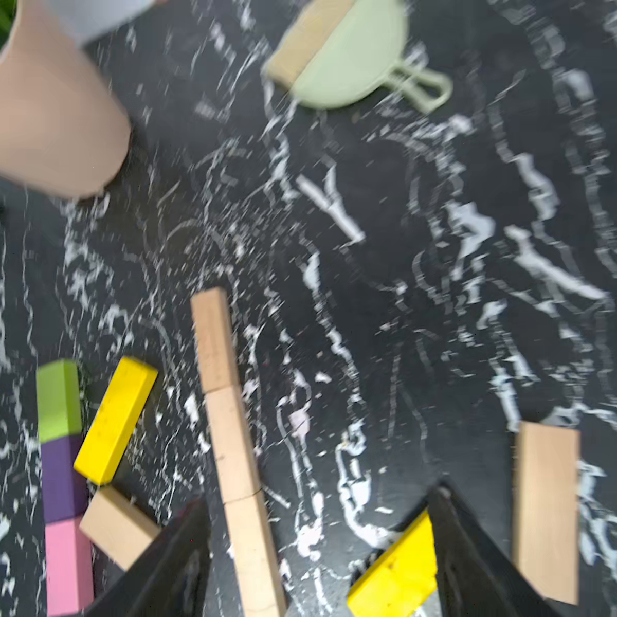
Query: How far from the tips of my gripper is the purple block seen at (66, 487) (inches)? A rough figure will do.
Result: 11 inches.
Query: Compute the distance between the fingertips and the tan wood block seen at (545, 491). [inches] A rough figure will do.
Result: 7 inches.
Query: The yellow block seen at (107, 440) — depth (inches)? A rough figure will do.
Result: 11 inches.
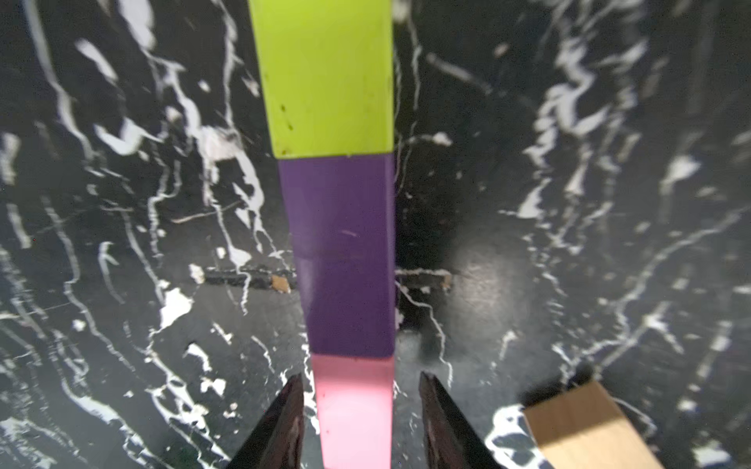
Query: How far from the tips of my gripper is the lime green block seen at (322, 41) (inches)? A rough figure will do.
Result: 4 inches.
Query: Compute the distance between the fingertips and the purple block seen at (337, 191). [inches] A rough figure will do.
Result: 3 inches.
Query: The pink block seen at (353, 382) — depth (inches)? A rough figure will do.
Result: 3 inches.
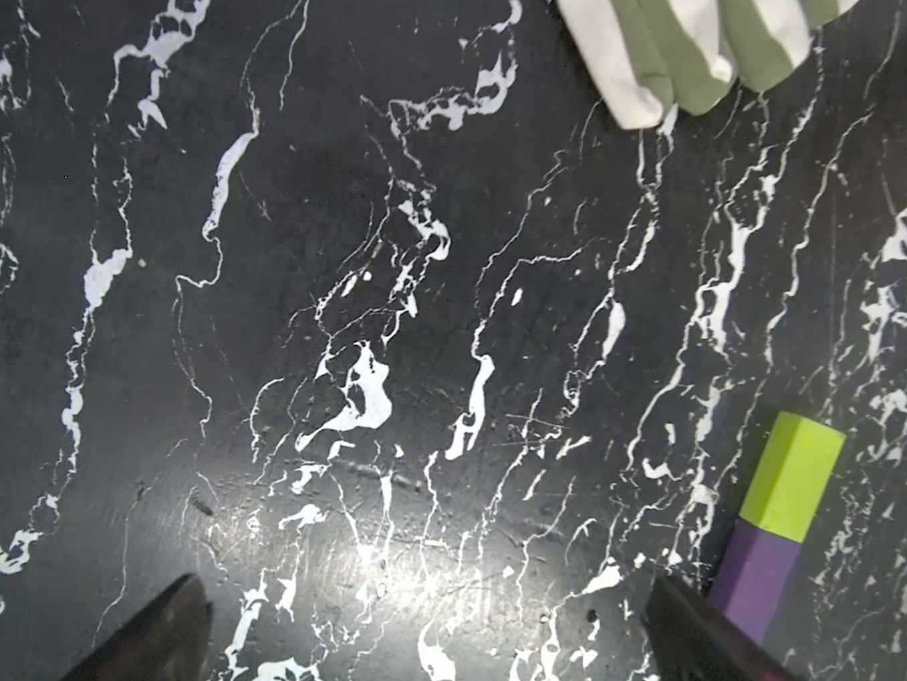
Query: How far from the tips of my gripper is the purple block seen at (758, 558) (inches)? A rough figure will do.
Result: 9 inches.
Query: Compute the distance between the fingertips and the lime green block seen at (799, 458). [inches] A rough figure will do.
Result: 9 inches.
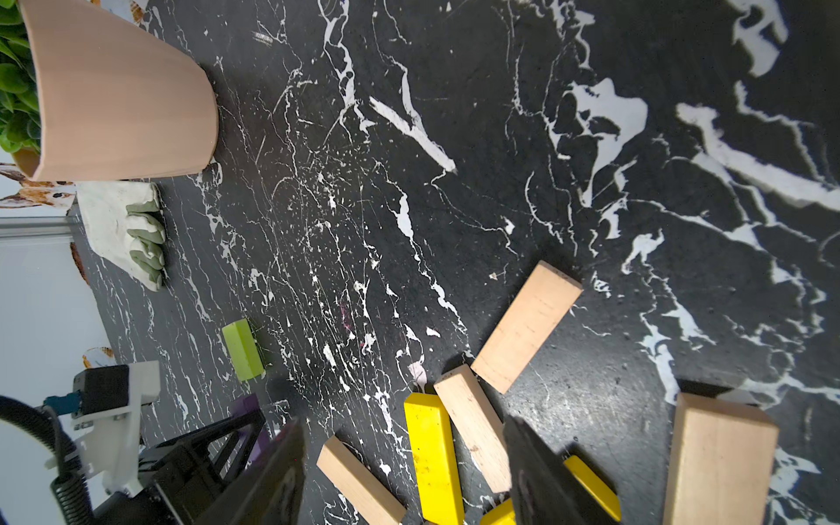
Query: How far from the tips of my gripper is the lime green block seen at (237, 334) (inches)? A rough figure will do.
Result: 11 inches.
